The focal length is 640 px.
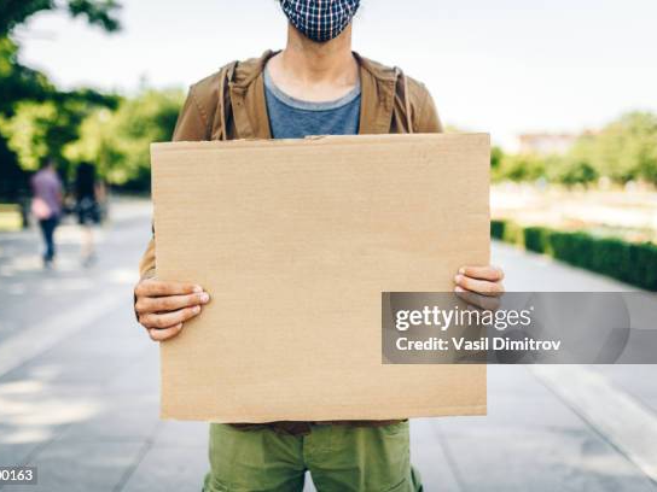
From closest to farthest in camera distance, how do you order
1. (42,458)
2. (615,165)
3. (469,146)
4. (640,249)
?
(469,146) → (42,458) → (640,249) → (615,165)

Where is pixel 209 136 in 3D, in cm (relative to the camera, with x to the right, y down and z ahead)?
(-29, -26, 155)

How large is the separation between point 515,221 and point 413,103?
1713cm

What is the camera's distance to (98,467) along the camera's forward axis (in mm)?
3502

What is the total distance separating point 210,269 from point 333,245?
244 mm

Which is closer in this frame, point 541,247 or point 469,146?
point 469,146

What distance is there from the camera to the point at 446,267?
1.26 m

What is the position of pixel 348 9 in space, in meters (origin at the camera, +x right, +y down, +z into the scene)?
(0.04, -0.51, 1.39)

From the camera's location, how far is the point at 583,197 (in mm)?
50169

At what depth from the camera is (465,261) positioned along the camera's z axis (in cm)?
126

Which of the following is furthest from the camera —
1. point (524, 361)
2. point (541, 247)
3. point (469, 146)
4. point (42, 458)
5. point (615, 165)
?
point (615, 165)

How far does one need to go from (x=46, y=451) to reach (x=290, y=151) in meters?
3.20

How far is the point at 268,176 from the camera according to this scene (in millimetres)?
1220

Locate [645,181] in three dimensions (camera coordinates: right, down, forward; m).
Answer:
(34.35, -7.01, 70.60)

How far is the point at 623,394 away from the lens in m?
4.78

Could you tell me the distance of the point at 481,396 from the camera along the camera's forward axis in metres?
1.29

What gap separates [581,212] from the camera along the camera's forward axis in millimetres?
19789

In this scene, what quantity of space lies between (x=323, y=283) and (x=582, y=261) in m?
12.0

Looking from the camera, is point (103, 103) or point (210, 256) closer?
point (210, 256)

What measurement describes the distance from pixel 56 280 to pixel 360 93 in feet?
30.5

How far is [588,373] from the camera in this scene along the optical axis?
17.5 ft

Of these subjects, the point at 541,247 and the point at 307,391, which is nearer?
the point at 307,391

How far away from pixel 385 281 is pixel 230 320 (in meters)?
0.31
